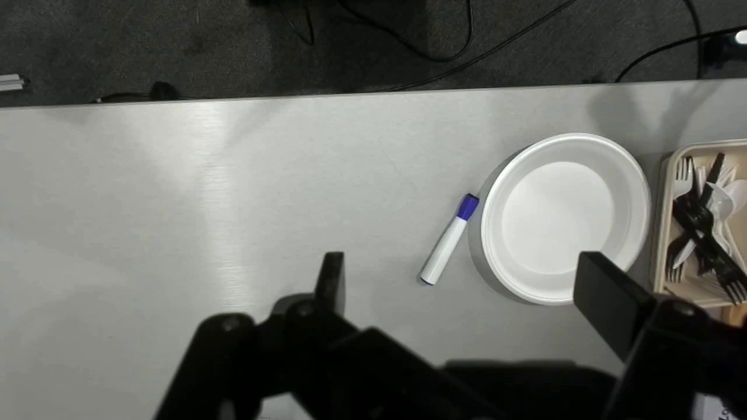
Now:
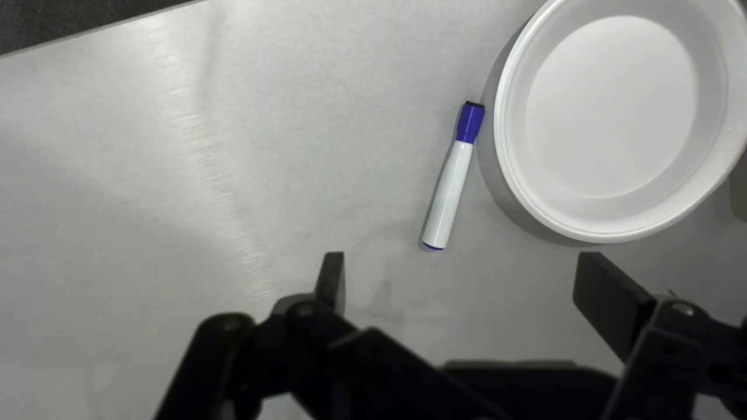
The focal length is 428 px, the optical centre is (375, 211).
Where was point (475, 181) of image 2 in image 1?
[463, 245]
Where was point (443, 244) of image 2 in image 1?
[434, 281]
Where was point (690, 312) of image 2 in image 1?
on the gripper
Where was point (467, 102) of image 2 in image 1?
[468, 194]
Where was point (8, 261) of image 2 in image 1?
[138, 231]
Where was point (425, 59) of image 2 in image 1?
[448, 161]
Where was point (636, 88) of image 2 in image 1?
[576, 208]
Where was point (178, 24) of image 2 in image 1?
[301, 106]
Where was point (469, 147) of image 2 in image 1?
[464, 222]
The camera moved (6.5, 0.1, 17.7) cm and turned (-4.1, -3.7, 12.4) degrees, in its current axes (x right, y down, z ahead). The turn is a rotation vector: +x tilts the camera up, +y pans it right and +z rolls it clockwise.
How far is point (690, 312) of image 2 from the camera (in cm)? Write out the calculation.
In image 1: it moves with the camera, so can't triangulate
Depth ≈ 11.3 cm
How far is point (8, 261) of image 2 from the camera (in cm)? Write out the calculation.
In image 1: (138, 231)
Lens distortion: small
Corrected for the turn = (138, 231) rotated by (4.1, 3.7, -12.4) degrees = (180, 246)
Shift in x = 180 − 8 = 172 px
Pixels from centre = 180 − 375 = -195 px
Depth = (focal length × move right − pixels from centre × move ahead) ÷ shift = (428 × 6.5 − (-195) × 17.7) ÷ 172 = (2782 − (-3451.5)) ÷ 172 = 6233.5 ÷ 172 = 36.2 cm
